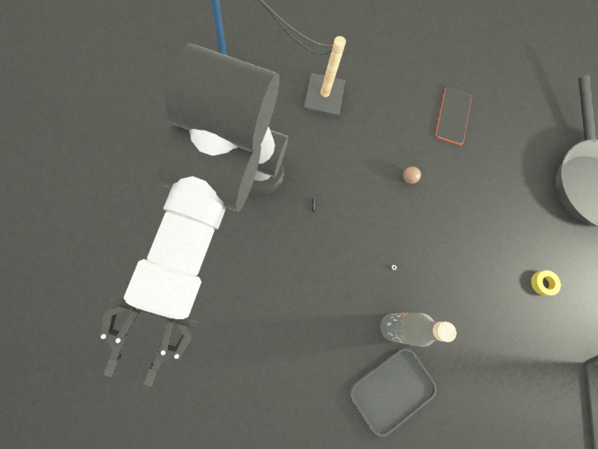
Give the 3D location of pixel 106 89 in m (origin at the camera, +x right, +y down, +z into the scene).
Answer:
(-0.475, -0.333, 0.854)

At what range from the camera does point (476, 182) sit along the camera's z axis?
0.90 metres

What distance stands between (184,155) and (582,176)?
1.02 m

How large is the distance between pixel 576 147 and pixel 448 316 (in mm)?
550

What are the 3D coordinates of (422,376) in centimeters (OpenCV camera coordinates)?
(26.4, 32.5, 76.3)

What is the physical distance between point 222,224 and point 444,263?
52.6cm

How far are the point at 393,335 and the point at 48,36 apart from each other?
109.1 centimetres

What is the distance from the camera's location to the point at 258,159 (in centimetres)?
44.6

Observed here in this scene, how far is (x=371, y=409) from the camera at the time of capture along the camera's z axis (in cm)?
73.5

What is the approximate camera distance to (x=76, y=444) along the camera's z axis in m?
0.66

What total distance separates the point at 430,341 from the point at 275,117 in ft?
2.01

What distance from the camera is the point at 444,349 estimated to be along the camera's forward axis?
0.79m

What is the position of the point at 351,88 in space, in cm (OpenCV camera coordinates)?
(13.8, -35.7, 92.9)

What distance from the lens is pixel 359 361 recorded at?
759mm

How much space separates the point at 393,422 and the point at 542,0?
1.25 m

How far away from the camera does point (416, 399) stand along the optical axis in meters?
0.75

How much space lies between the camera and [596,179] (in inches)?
36.71

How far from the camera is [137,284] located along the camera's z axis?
36.9 cm
